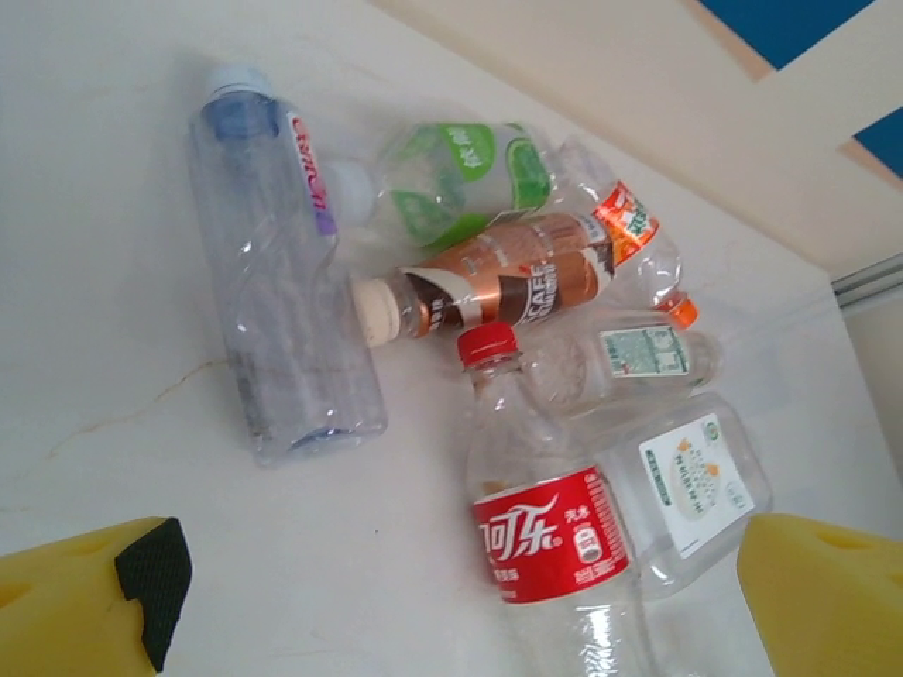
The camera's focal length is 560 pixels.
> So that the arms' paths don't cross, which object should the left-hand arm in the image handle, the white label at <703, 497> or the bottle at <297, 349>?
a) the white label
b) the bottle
b)
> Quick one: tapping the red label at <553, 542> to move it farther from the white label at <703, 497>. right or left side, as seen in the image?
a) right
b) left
a)
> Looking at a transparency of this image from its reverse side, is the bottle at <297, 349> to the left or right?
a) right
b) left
a)
